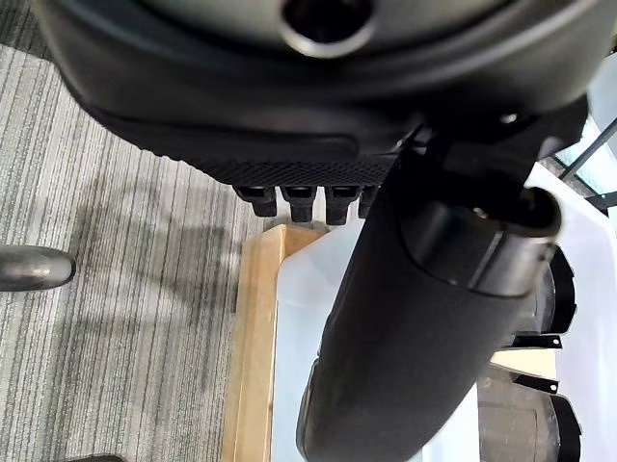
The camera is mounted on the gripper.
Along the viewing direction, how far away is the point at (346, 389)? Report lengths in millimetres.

89 millimetres

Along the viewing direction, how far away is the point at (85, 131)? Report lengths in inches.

19.1 inches

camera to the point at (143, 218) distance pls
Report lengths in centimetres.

51.3 centimetres

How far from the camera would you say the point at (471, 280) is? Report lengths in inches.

2.4 inches

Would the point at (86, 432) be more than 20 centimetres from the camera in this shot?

yes

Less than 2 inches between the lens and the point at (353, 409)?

no

